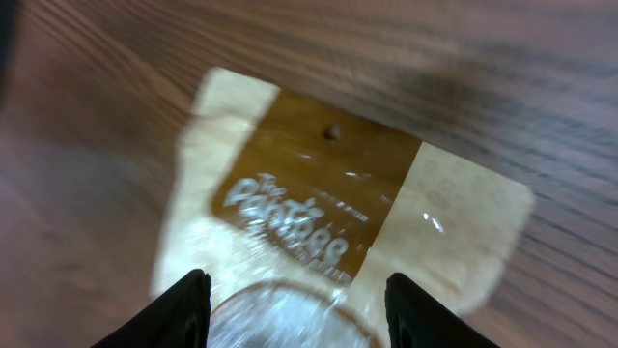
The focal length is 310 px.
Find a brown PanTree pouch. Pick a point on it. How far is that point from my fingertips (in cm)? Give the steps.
Where the fingertips would meet: pixel (305, 287), depth ≈ 9.5 cm
Brown PanTree pouch: pixel (307, 192), depth ≈ 12.7 cm
Ahead = object depth - fingertip depth = 12.7 - 9.5 = 3.2 cm
Right of the fingertips ≈ 0.1 cm
Down from the fingertips ≈ -2.7 cm
Straight-line distance = √(ahead² + right² + down²) = √(3.2² + 0.1² + (-2.7)²) = 4.2 cm
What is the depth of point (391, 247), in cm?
11.8
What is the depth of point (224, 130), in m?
0.147
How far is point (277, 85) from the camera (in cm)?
15.5
